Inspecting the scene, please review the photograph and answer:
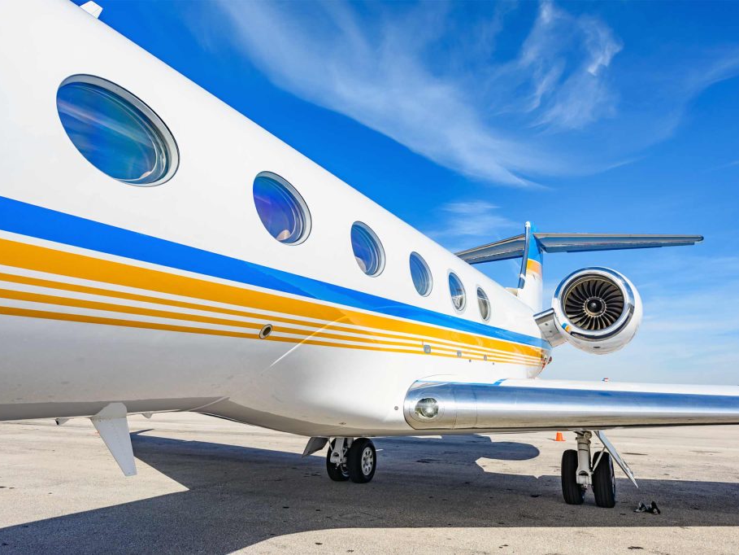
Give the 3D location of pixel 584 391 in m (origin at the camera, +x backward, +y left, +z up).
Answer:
(-5.20, -1.96, -1.04)

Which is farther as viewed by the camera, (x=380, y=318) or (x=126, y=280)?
(x=380, y=318)

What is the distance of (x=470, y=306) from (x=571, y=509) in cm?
262

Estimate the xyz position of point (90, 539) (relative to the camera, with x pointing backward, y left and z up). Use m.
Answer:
(-4.60, 2.28, -2.15)

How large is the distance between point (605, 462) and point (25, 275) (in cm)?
605

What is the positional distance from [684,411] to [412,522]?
265 centimetres

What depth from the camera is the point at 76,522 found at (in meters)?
5.13

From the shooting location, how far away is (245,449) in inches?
420

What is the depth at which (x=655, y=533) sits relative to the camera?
520 cm

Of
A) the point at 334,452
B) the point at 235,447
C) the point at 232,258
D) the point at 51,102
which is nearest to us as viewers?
the point at 51,102

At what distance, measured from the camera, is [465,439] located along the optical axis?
1371 cm

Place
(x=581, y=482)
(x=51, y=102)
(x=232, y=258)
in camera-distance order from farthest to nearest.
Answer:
(x=581, y=482)
(x=232, y=258)
(x=51, y=102)

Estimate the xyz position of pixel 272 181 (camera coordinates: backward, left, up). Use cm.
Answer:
(-417, 71, 70)

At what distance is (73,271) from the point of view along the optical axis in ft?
8.16

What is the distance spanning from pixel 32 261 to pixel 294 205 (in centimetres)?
229

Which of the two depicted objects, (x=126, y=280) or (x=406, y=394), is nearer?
(x=126, y=280)

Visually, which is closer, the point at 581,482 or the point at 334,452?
the point at 581,482

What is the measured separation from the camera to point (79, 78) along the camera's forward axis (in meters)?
2.80

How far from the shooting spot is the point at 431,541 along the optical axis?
15.7ft

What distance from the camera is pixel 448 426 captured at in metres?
5.06

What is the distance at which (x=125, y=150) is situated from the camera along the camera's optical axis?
300cm

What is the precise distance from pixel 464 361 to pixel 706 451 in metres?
7.86

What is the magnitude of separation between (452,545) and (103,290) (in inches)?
139
